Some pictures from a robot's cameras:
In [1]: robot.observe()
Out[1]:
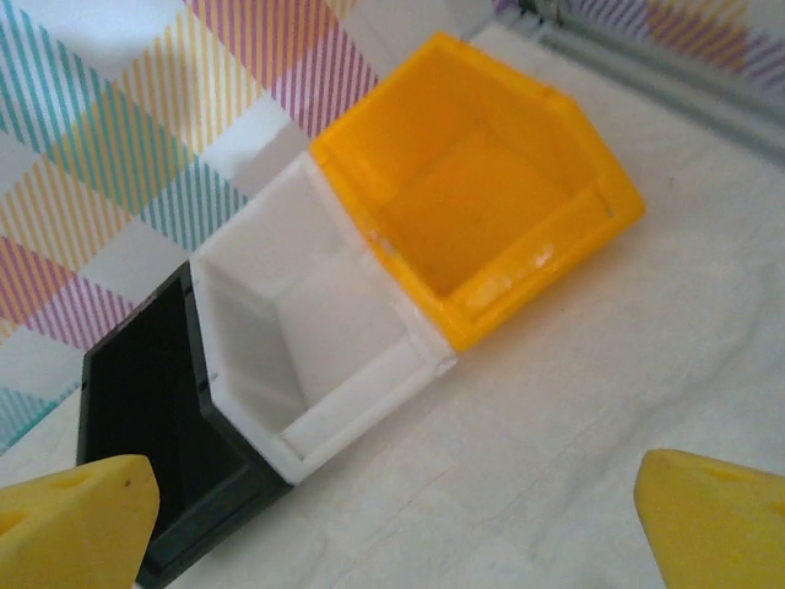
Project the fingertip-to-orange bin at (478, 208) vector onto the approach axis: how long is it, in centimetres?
26.0
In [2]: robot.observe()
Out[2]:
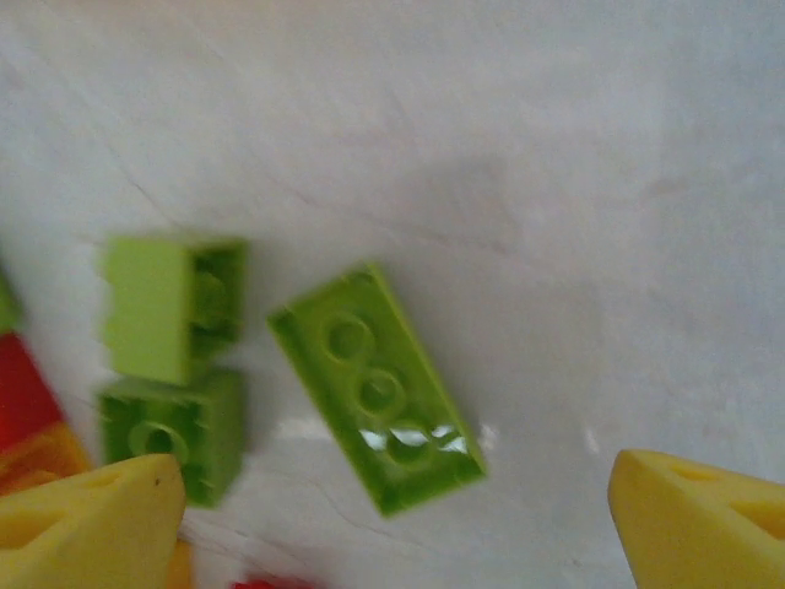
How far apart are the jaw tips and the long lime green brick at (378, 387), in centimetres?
3.6
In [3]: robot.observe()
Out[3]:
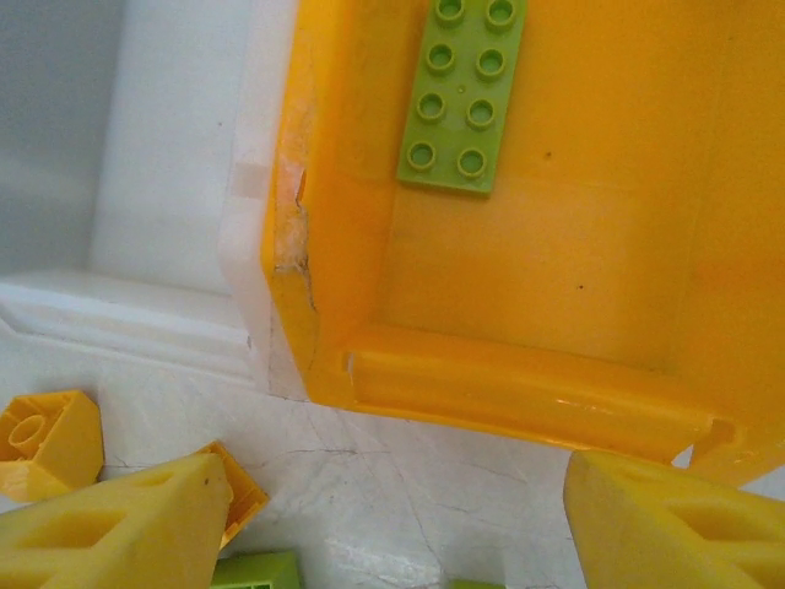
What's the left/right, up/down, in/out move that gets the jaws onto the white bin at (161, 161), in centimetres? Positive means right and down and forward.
-9.1, -3.7, +12.4
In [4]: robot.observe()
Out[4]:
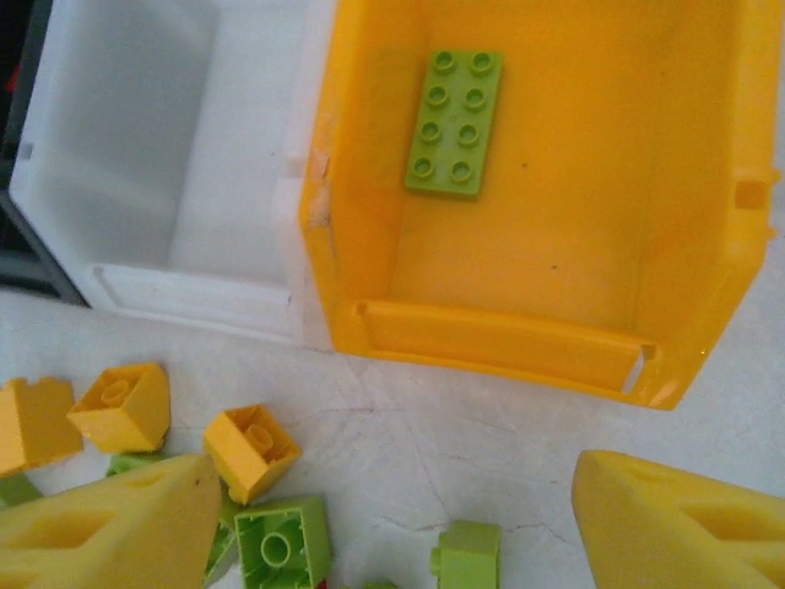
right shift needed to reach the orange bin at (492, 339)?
yes
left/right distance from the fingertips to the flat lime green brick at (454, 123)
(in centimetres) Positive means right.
+2.6
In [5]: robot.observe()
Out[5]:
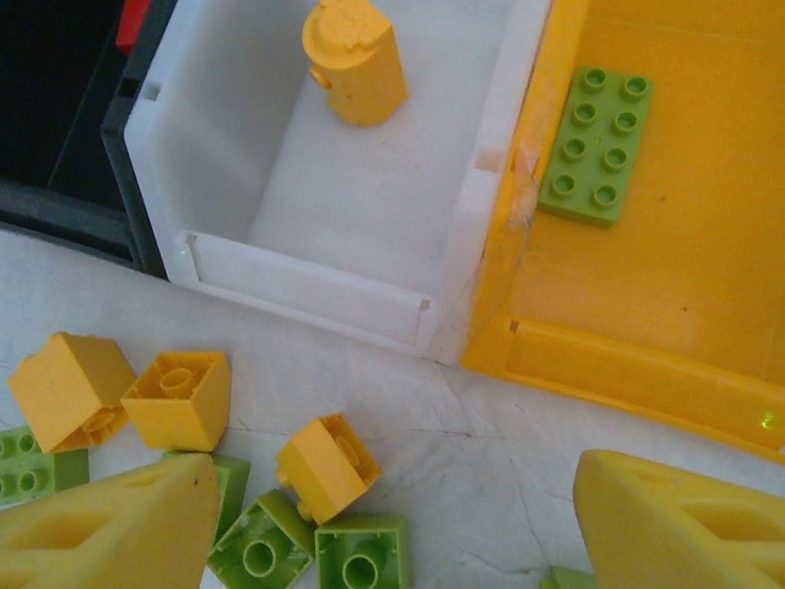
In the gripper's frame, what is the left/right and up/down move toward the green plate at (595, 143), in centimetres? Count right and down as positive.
+8.2, -4.2
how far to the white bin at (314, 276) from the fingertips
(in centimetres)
9.3
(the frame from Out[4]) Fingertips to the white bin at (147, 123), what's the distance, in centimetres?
20.6
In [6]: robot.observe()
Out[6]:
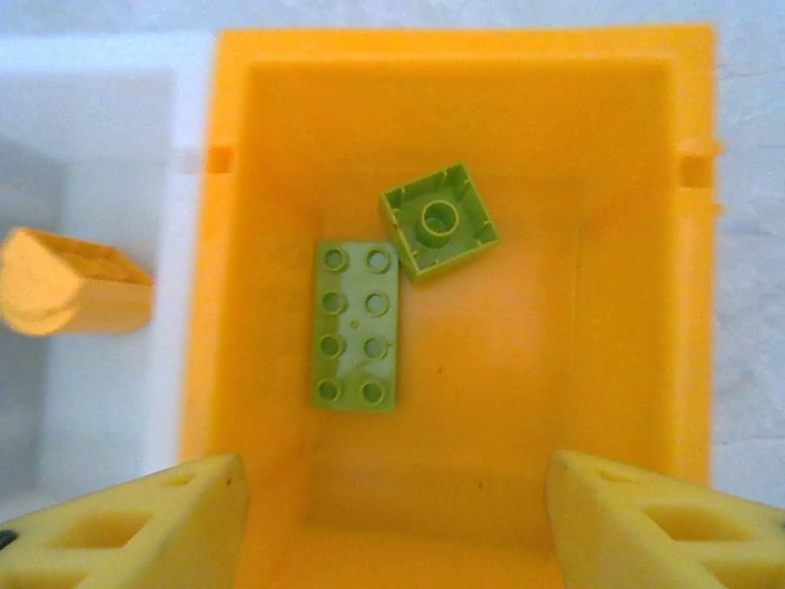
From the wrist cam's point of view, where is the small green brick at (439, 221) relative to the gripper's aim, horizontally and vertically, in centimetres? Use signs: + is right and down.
+1.7, -2.1
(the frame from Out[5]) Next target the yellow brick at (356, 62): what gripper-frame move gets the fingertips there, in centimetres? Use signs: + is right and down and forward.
-1.4, -7.2, +13.4
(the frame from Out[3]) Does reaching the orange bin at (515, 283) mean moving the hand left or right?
right
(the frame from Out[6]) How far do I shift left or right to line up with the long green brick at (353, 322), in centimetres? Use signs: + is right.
-1.4
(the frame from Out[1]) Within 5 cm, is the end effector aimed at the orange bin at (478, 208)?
no
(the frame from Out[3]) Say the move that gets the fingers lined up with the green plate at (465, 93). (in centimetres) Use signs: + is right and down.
+2.3, -6.3
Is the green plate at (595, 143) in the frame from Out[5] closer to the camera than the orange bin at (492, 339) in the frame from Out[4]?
no
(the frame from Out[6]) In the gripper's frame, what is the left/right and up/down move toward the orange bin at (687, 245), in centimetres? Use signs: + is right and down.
+6.4, -3.6
